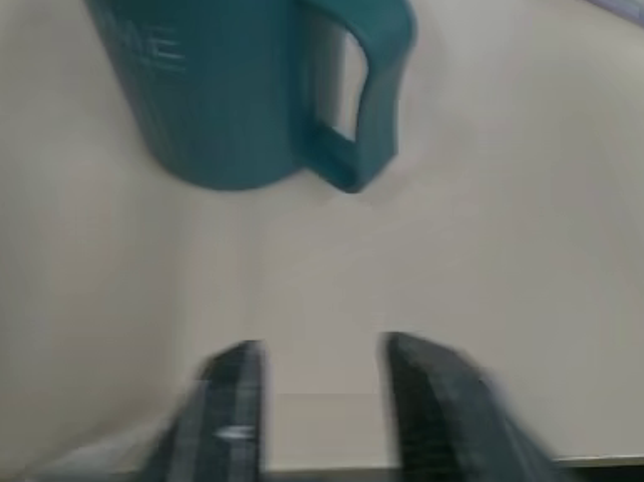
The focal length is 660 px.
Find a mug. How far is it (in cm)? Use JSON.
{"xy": [222, 4], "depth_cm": 15.5}
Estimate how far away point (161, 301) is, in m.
0.211
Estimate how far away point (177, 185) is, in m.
0.226
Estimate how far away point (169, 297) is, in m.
0.211
